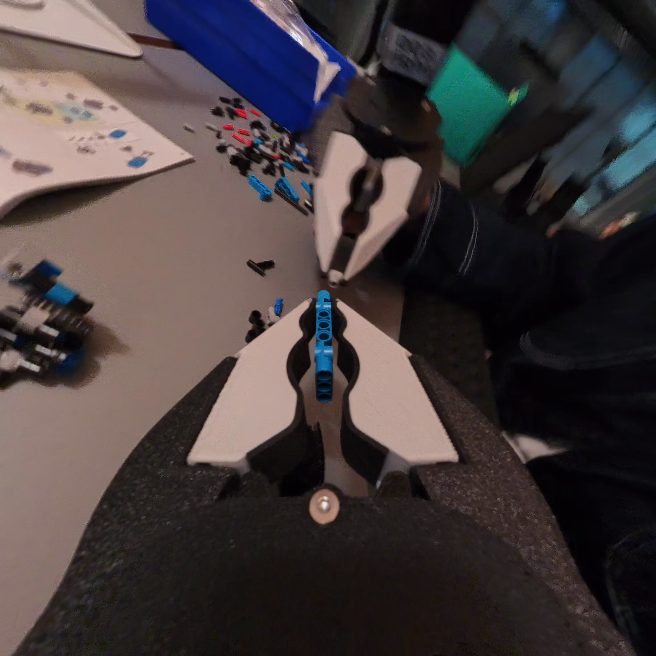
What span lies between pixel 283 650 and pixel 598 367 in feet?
0.996

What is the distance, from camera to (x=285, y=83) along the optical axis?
401 mm

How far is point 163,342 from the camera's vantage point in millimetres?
168

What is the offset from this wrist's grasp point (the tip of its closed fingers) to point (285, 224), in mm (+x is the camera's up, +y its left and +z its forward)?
(98, 46, 147)

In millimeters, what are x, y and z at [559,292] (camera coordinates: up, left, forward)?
(41, -274, 325)

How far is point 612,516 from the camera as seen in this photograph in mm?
162

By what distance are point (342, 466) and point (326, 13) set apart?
6487 millimetres

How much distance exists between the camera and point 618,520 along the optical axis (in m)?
0.159

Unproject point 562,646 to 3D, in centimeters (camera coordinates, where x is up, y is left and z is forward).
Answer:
(-4.3, -3.2, 3.7)

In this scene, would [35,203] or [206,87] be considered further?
[206,87]

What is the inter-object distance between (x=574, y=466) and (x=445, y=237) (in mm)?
218

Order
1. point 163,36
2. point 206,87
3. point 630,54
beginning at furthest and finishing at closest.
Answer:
point 630,54, point 163,36, point 206,87

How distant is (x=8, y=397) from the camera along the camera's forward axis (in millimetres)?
122

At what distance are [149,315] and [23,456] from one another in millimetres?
86

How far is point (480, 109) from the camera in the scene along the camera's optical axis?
1071mm

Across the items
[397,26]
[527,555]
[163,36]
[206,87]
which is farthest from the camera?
[163,36]

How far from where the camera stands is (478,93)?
3.427 ft

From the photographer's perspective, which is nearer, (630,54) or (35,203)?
(35,203)

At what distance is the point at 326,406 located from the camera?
0.651 feet

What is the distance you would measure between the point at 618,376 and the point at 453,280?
157 mm

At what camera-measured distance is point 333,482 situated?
0.171m

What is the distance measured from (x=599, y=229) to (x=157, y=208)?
20.248ft

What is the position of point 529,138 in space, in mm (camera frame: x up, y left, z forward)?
(593, -629, 861)

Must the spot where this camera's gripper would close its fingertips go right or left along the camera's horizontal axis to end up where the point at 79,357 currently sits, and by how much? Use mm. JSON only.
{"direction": "left", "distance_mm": 123}

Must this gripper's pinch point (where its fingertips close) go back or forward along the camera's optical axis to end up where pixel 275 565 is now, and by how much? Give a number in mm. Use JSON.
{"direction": "back", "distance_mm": 108}

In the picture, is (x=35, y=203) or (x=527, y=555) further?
(x=35, y=203)

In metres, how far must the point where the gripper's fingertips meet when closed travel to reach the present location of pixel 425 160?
0.131
